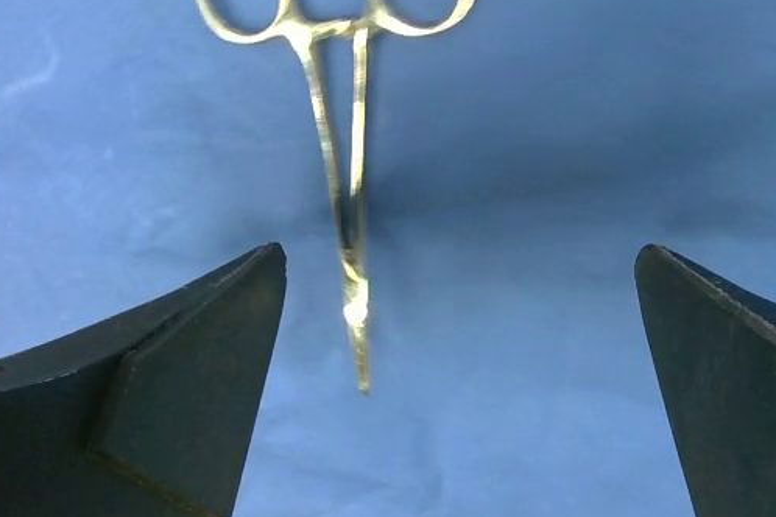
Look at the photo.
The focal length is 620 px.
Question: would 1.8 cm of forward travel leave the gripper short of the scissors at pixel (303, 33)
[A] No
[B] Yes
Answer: B

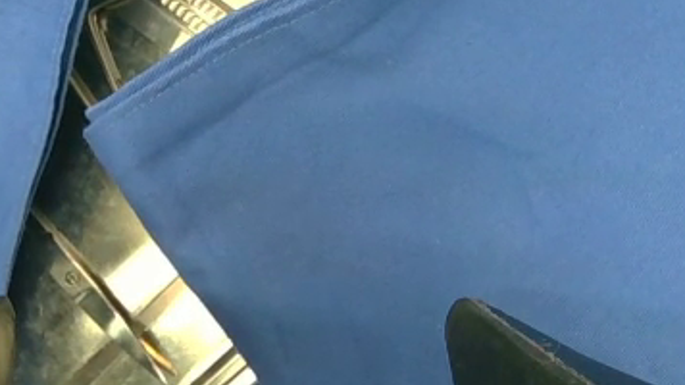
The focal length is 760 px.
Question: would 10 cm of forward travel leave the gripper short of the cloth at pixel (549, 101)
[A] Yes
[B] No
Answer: B

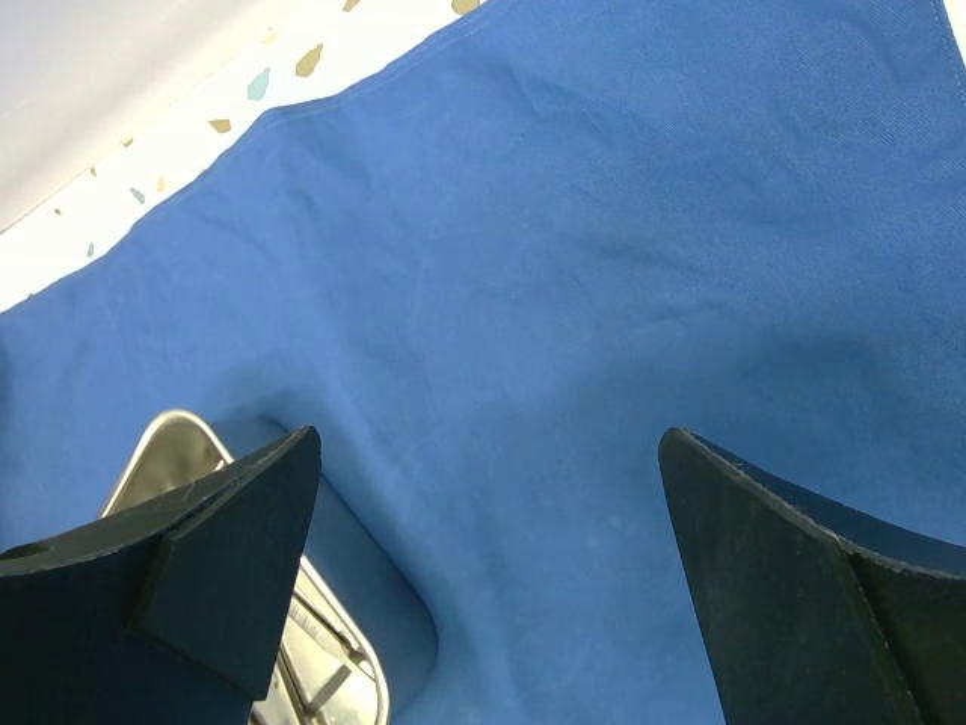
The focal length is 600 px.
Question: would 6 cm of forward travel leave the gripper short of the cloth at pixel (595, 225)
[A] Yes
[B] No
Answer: A

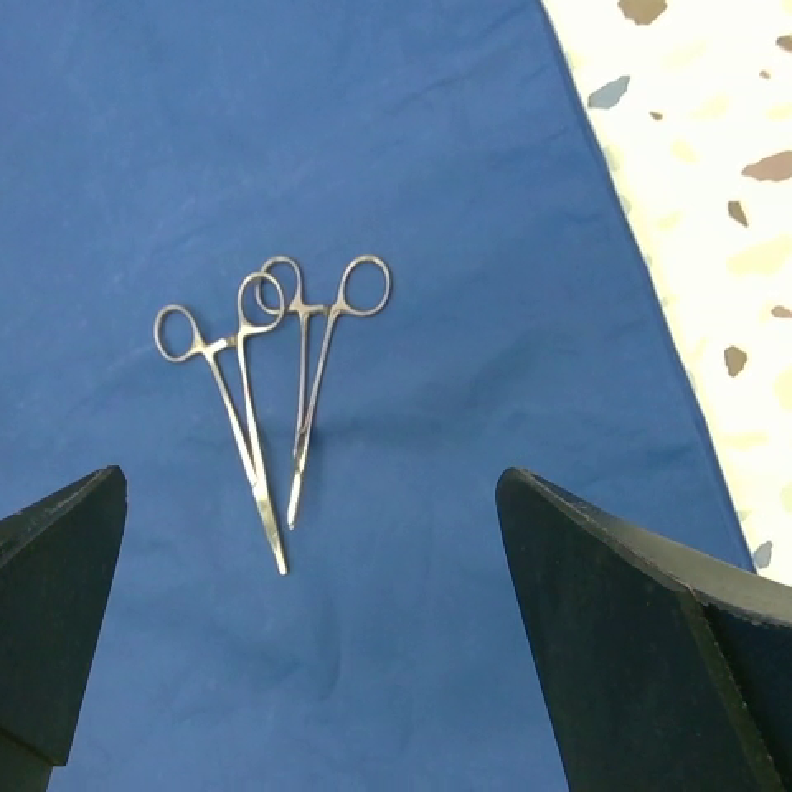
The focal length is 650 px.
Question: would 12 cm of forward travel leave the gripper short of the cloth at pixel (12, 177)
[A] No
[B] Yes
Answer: B

